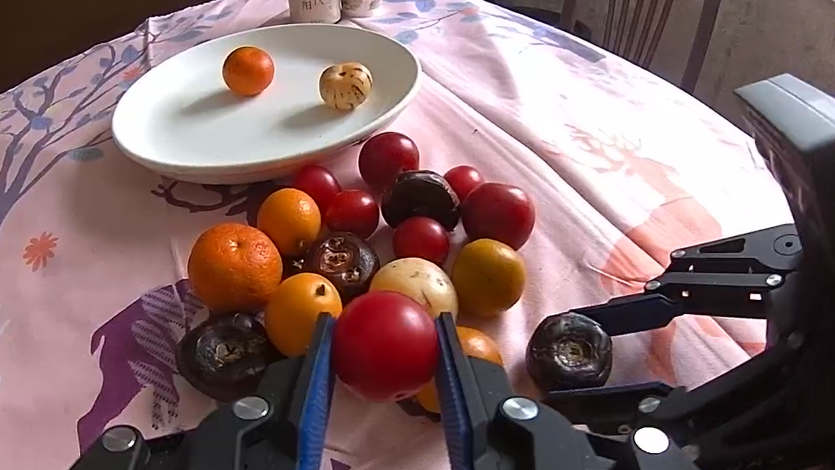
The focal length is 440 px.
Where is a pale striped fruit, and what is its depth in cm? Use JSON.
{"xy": [344, 85], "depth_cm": 31.3}
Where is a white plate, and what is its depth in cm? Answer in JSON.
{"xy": [191, 127], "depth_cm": 32.8}
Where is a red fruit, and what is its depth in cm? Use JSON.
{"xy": [386, 344], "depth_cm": 10.2}
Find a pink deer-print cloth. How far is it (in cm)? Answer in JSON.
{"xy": [602, 150], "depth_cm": 31.0}
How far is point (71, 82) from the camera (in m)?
0.432
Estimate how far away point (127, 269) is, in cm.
23.0
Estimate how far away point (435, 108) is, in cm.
35.0
